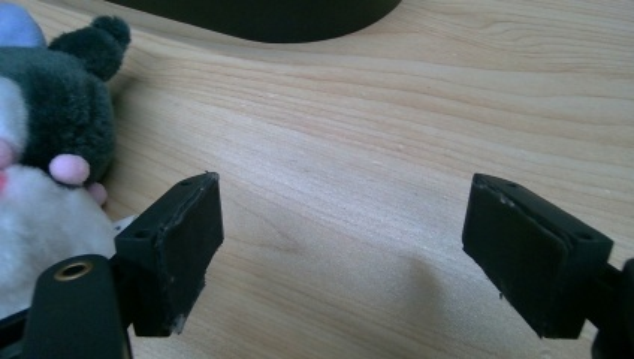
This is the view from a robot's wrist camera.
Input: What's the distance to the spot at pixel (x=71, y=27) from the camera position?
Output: Maybe 0.181 m.
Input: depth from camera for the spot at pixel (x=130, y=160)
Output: 0.138 m or so.
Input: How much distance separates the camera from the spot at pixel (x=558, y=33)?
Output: 0.174 m.
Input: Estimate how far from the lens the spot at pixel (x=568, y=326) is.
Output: It's 0.066 m away.
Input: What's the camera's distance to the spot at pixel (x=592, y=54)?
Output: I'd say 0.167 m.
